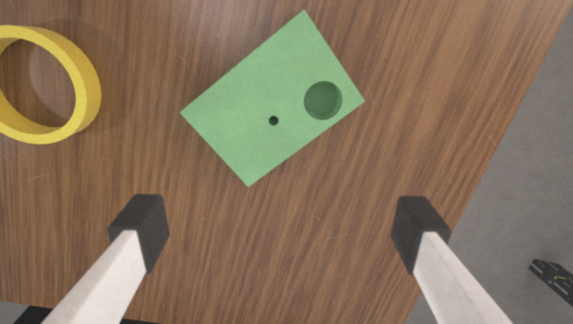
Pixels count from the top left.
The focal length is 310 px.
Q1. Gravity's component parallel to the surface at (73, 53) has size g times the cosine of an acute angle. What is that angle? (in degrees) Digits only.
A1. 0

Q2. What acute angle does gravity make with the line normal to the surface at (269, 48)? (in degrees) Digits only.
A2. 0

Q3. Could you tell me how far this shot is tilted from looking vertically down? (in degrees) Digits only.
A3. 22

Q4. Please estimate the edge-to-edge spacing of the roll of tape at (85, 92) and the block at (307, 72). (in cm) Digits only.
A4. 7

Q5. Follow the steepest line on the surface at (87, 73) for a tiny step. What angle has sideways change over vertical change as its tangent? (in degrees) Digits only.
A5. 0

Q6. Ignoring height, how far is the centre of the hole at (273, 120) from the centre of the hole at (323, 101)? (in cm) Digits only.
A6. 4

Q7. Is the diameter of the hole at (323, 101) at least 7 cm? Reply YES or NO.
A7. NO

